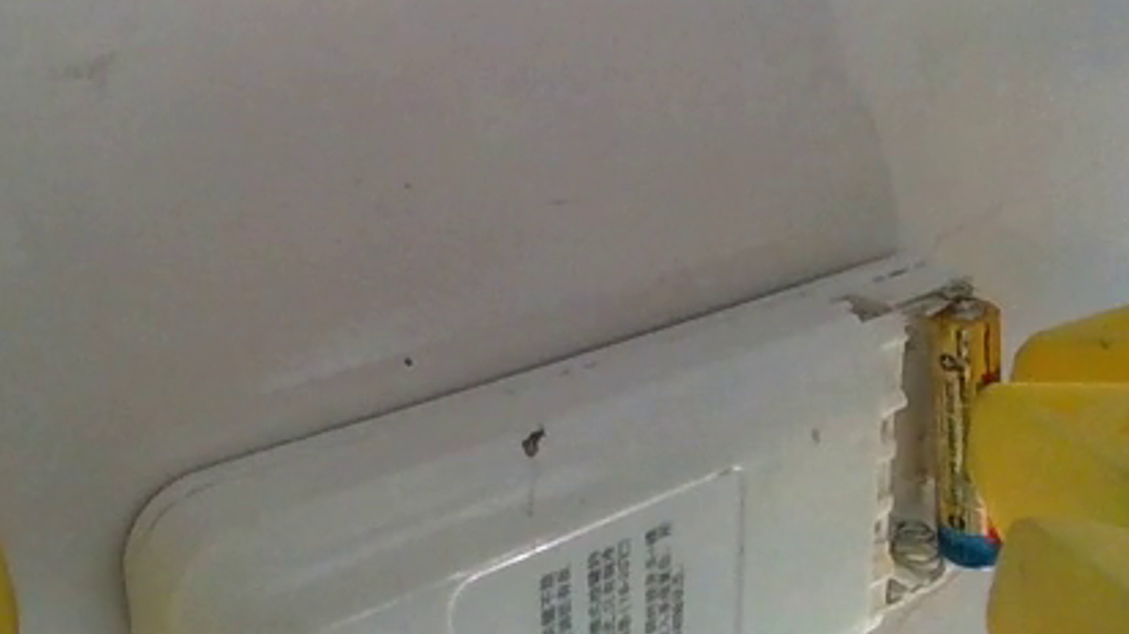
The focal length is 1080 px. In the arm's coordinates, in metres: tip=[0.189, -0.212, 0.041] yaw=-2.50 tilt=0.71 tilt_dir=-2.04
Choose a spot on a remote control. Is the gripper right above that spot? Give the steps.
Remote control: at (537, 588)
Where the gripper would land: (424, 525)
Offset right in the picture ≈ 0.013 m
Offset up in the picture ≈ -0.010 m
Picture right, in the arm's axes = (cos(yaw), sin(yaw)) = (cos(-2.50), sin(-2.50)) = (-0.801, -0.598)
Picture up, in the arm's axes = (-sin(yaw), cos(yaw)) = (0.598, -0.801)
Move = offset right × picture right + offset up × picture up = 0.013 × (-0.801, -0.598) + (-0.010) × (0.598, -0.801) = (-0.016, 0.000) m
Goal = tip + move = (0.189, -0.212) + (-0.016, 0.000) = (0.173, -0.212) m
Distance to move = √((-0.016)² + 0.000²) = 0.016 m
Lined up (within 0.02 m)? 0.016 < 0.02, so yes
